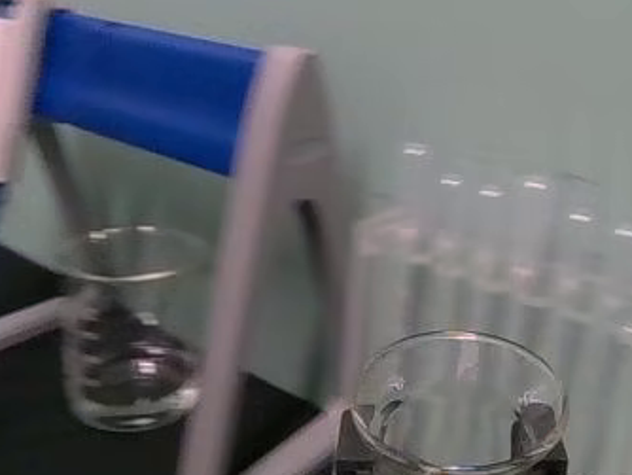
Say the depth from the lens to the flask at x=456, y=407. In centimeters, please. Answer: 16.6 cm
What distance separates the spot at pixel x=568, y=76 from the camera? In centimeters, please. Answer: 37.0 cm
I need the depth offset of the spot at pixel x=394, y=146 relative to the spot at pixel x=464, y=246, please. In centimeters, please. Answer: 7.8 cm
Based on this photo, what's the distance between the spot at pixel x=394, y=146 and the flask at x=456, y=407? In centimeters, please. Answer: 30.8 cm
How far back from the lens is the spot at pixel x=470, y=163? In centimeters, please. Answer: 42.6 cm
